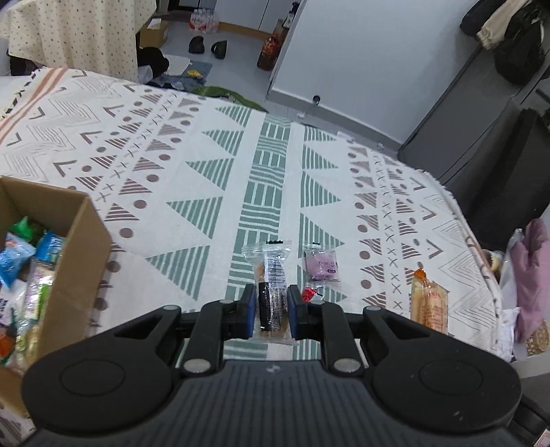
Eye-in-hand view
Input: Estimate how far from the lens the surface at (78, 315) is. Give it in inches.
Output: 6.8 in
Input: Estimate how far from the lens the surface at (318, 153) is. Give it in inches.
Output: 18.3 in
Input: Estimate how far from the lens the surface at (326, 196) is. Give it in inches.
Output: 16.1 in
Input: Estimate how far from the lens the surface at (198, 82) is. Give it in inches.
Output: 49.9 in
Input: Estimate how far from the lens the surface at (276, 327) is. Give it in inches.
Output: 5.2 in
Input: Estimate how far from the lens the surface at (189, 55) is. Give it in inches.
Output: 57.2 in
